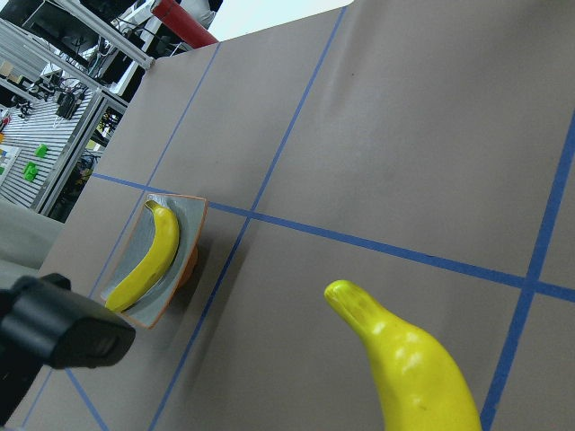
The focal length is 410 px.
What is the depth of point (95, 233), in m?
1.03
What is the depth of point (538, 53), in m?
0.43
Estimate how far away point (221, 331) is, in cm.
57.9
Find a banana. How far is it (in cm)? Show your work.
Location: (153, 267)
Edges: (130, 305), (168, 208)
Size in pixels = sqrt((168 - 130)^2 + (305 - 208)^2) = 104 px
True size: about 16.6 cm
Depth = focal length * true size / size in pixels = 410 * 16.6 / 104 = 65.4 cm
